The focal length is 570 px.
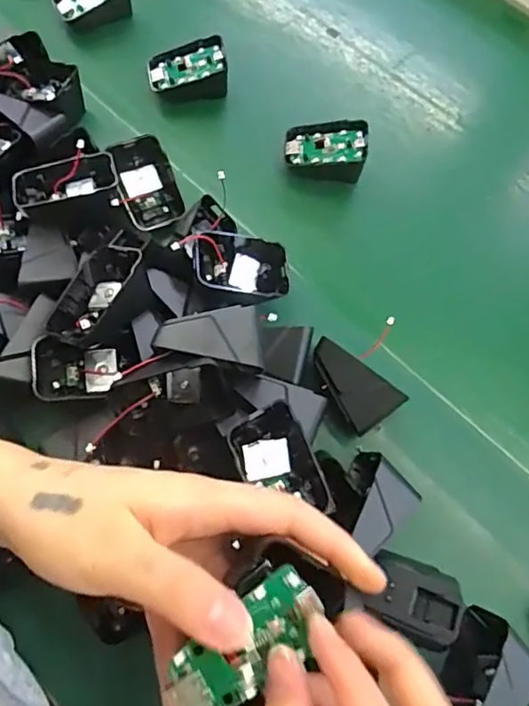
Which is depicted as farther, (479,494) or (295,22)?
(295,22)

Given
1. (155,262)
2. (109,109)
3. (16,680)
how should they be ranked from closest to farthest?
(16,680), (155,262), (109,109)

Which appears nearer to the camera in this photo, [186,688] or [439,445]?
[186,688]

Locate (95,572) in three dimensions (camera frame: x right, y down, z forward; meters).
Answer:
(-0.062, 0.080, 0.224)

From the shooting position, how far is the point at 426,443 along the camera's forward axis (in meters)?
0.413

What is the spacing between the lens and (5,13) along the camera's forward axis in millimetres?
549

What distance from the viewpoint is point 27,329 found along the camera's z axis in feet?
1.236

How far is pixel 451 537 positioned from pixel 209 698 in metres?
0.222

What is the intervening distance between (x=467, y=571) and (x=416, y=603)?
0.061m

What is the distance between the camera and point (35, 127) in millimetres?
424

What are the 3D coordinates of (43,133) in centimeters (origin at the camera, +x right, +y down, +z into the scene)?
(-17.0, -17.0, 42.5)

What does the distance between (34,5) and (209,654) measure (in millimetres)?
585

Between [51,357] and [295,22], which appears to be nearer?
[51,357]

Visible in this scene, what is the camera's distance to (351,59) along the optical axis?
1.729 ft

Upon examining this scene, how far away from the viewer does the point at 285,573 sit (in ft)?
0.775

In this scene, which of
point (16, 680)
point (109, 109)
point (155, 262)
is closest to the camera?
point (16, 680)

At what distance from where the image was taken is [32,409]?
373 millimetres

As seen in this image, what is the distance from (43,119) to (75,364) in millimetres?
201

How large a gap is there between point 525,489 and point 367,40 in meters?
0.430

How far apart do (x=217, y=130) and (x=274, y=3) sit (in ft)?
0.559

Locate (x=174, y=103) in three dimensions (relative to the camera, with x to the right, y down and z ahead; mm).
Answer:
(-81, -224, 489)

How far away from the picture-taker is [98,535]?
0.741ft

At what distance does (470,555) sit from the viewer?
393 mm
